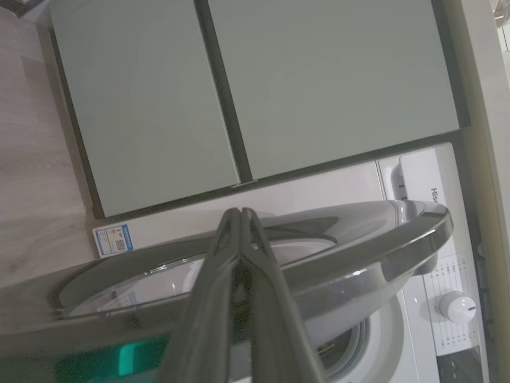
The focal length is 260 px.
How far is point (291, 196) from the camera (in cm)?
49.7
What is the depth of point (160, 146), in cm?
57.8
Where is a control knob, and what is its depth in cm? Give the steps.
Position in the image: (456, 307)
Edges: (449, 320), (465, 294)
Span in pixels = sqrt((465 - 449)^2 + (320 - 294)^2) = 31 px
Real span ≈ 5.5 cm
Distance = focal length * real span / span in pixels = 260 * 5.5 / 31 = 46.1 cm
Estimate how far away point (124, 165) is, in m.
0.611
